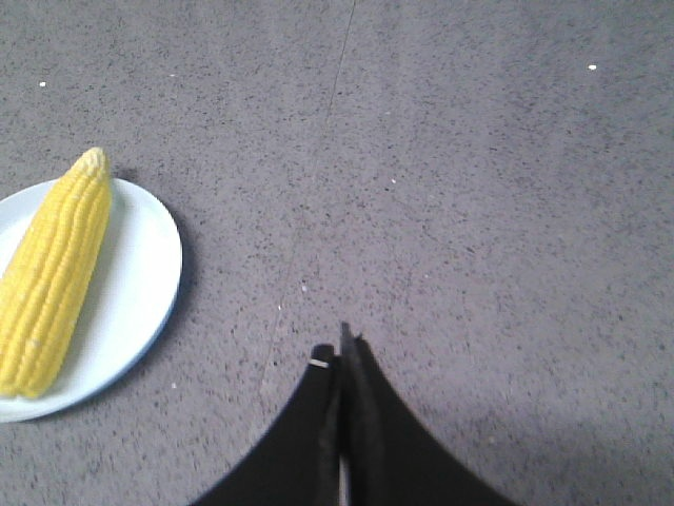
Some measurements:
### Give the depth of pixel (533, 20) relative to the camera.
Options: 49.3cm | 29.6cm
49.3cm

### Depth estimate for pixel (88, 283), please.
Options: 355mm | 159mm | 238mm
355mm

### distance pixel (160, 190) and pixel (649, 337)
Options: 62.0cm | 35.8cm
35.8cm

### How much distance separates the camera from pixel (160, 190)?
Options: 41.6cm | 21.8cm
41.6cm

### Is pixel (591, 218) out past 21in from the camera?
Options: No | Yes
No

